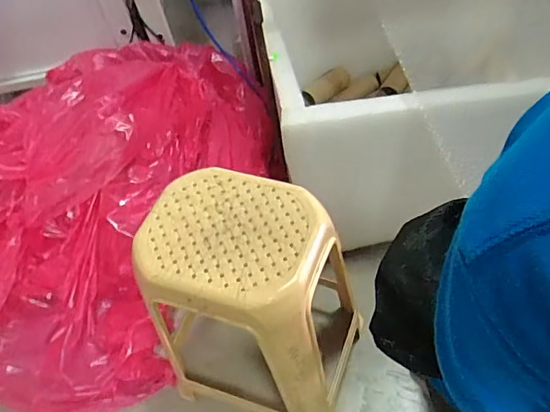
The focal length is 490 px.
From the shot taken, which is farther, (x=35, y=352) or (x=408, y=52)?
(x=408, y=52)

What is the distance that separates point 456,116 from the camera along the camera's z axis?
1042 millimetres

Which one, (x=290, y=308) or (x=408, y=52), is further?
(x=408, y=52)

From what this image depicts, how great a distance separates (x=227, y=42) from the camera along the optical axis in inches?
93.67

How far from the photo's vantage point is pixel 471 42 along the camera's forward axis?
1.533m

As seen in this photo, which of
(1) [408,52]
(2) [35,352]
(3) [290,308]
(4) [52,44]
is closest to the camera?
(3) [290,308]

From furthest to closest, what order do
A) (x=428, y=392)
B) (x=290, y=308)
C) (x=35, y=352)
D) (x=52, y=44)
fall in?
(x=52, y=44) > (x=35, y=352) > (x=428, y=392) > (x=290, y=308)

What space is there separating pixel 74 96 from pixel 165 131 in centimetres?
26.4

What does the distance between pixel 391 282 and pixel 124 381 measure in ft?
2.459

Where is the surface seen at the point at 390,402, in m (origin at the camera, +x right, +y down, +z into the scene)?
(0.292, 0.497, 1.196)

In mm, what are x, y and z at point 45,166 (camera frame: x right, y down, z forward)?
(-602, -101, 1360)

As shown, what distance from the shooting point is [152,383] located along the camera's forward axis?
1269 mm

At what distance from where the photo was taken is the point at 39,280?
1381mm

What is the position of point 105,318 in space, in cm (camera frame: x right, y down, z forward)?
(-46.1, 30.9, 137.3)

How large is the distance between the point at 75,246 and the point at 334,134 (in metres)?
0.777

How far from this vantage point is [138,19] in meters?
1.766

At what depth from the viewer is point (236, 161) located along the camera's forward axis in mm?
1535

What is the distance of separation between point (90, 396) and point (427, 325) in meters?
0.897

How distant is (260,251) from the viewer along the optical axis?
0.830m

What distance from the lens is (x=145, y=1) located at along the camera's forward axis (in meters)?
1.709

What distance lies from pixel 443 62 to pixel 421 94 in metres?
0.645

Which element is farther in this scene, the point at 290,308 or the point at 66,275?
the point at 66,275

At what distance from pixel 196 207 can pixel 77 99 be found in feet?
2.477
